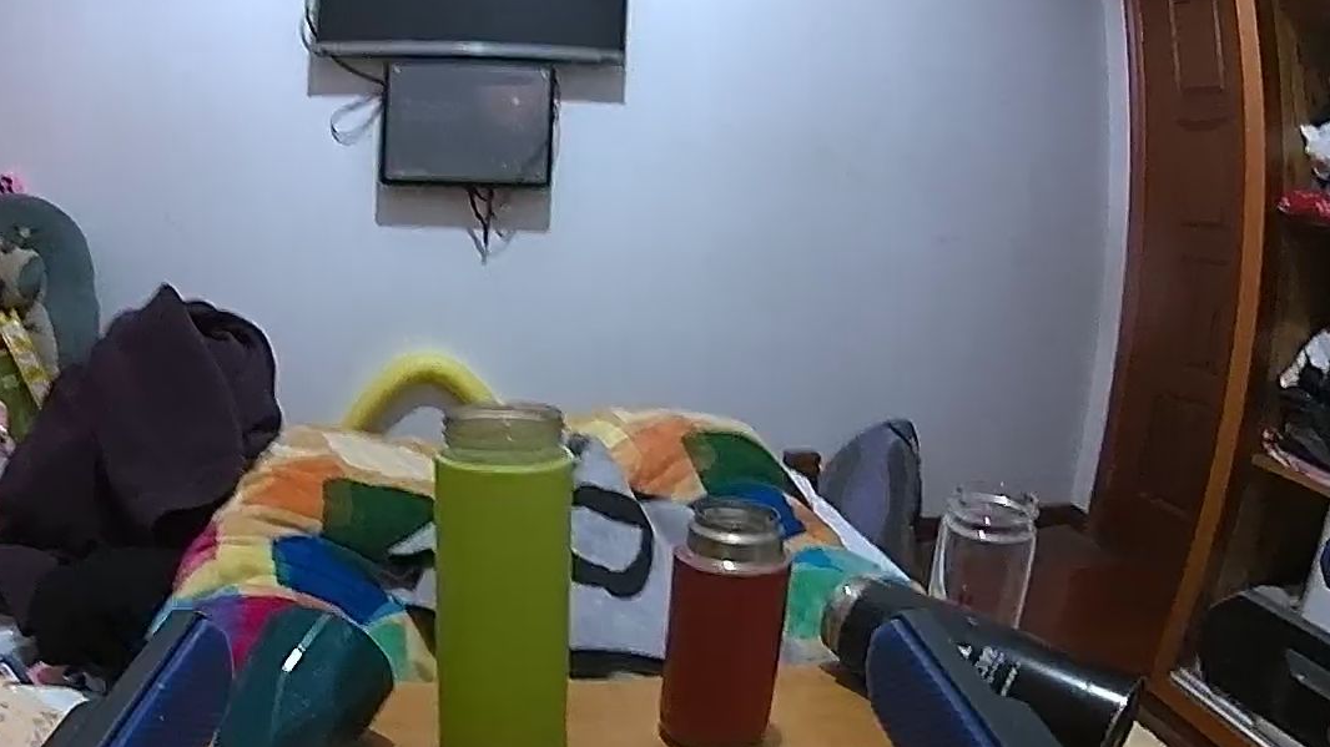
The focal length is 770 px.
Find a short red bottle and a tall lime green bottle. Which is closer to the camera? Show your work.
Short red bottle: pixel (728, 586), depth: about 35.8 cm
Tall lime green bottle: pixel (499, 468), depth: about 32.3 cm
Compare the depths: 32.3 < 35.8
Closer to the camera: tall lime green bottle
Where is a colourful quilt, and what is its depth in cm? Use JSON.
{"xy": [312, 525], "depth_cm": 86.0}
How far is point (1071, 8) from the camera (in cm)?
188.9
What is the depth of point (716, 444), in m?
1.095
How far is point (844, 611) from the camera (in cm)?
44.1
